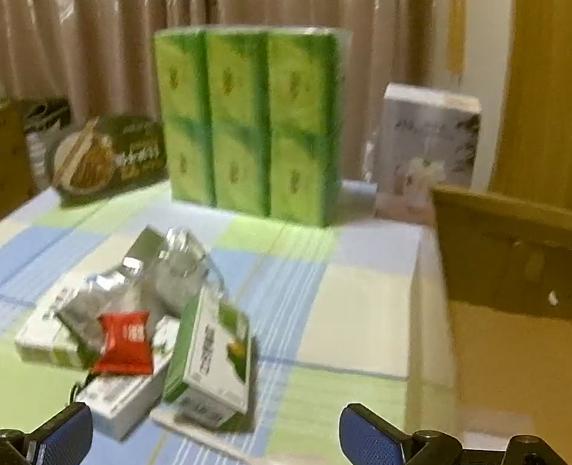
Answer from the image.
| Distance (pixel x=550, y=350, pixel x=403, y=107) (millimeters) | 348 |
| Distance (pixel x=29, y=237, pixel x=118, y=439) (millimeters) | 394 |
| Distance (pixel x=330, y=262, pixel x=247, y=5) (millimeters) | 1216 |
